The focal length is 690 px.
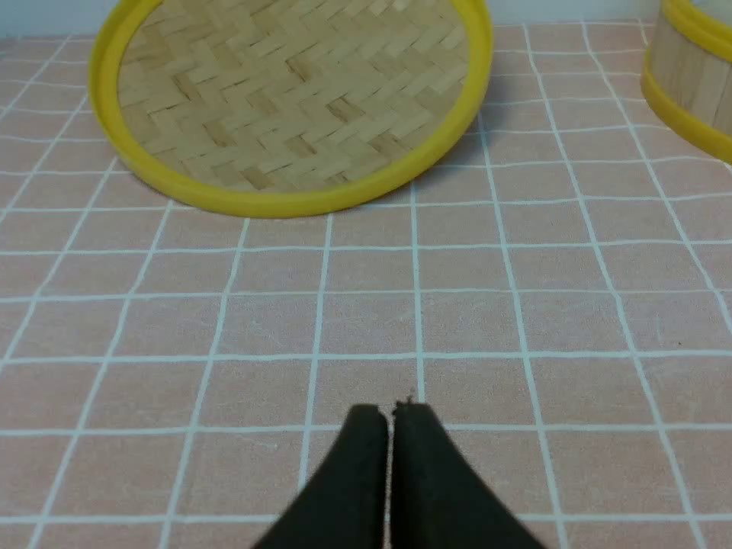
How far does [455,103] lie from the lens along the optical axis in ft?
1.396

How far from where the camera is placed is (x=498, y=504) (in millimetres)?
83

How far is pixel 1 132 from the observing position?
1.573 feet

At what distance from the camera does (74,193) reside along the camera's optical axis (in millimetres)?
421

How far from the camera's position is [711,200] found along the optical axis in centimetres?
39.4

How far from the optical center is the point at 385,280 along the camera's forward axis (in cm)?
35.2

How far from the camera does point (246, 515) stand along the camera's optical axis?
25.7 cm

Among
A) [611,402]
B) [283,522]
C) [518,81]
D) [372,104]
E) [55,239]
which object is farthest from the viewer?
[518,81]

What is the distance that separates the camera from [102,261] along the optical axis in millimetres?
371

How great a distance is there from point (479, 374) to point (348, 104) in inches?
9.00

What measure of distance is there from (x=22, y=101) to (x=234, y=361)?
0.322 metres

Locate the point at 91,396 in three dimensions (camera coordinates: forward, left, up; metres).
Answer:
(0.302, 0.120, -0.053)

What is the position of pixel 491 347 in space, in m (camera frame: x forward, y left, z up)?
(0.316, -0.058, -0.034)

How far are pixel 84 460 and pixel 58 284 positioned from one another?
116 mm

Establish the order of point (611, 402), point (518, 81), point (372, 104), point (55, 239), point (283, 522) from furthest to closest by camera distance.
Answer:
point (518, 81) > point (372, 104) > point (55, 239) > point (611, 402) > point (283, 522)

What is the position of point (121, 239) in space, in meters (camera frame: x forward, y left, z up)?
(0.385, 0.136, 0.020)

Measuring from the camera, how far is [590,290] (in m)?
0.341

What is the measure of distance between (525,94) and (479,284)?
20.6 cm

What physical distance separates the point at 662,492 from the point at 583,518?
0.108ft

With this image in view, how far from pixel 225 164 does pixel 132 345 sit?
0.474ft

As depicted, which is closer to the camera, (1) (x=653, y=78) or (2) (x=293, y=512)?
(2) (x=293, y=512)

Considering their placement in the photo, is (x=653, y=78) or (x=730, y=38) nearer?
(x=730, y=38)

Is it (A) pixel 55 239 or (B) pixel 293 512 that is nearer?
(B) pixel 293 512
